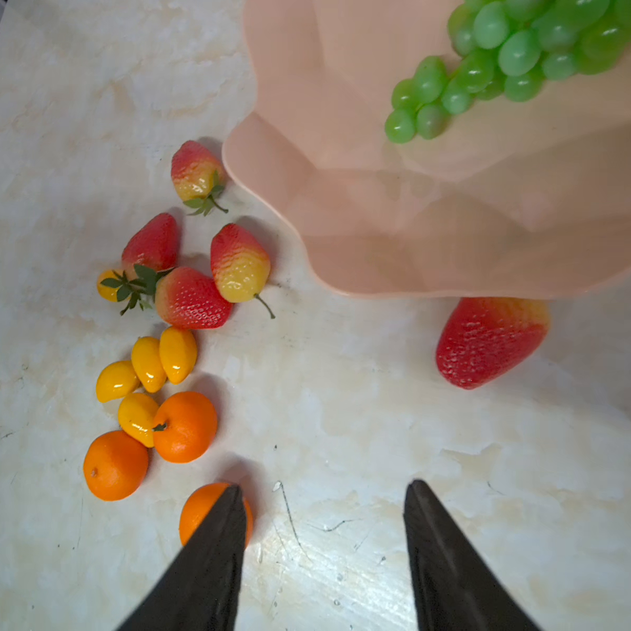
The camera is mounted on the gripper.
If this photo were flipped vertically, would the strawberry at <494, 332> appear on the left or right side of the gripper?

right

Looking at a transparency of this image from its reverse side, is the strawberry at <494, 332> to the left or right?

left

